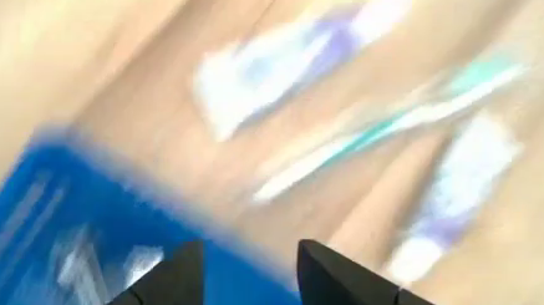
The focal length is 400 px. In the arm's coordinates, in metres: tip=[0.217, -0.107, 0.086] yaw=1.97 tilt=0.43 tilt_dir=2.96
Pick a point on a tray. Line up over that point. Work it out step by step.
Tray: pixel (1, 273)
Going straight down, the gripper lands at: (191, 230)
Error right in the picture ≈ -0.089 m
Error up in the picture ≈ -0.018 m
Picture right, in the arm's axes = (cos(yaw), sin(yaw)) = (cos(1.97), sin(1.97)) = (-0.389, 0.921)
Picture up, in the arm's axes = (-sin(yaw), cos(yaw)) = (-0.921, -0.389)
Move = error right · picture right + error up · picture up = -0.089 · (-0.389, 0.921) + (-0.018) · (-0.921, -0.389) = (0.051, -0.075) m
Target = tip + move = (0.217, -0.107) + (0.051, -0.075) = (0.268, -0.182) m
Distance to move = √(0.051² + (-0.075)²) = 0.091 m
Already lined up (within 0.02 m)? 0.091 ≥ 0.02, so no
